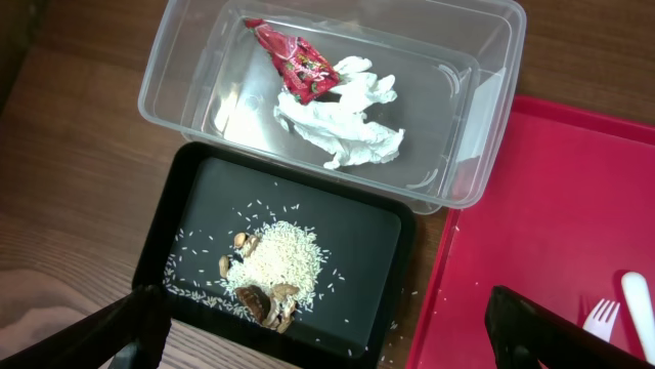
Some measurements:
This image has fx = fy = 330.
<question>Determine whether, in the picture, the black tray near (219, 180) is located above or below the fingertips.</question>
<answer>Above</answer>
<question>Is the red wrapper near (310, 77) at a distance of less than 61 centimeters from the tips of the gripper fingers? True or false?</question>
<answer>True</answer>
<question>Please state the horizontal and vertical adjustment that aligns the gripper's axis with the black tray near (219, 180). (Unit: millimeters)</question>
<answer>left 128, down 96</answer>
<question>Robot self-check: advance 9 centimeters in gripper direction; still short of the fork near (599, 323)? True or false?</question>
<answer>True</answer>
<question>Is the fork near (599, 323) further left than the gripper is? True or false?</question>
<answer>False</answer>
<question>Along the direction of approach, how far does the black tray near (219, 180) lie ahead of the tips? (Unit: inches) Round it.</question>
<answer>11</answer>
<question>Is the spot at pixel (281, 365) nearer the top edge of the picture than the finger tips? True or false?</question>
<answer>False</answer>
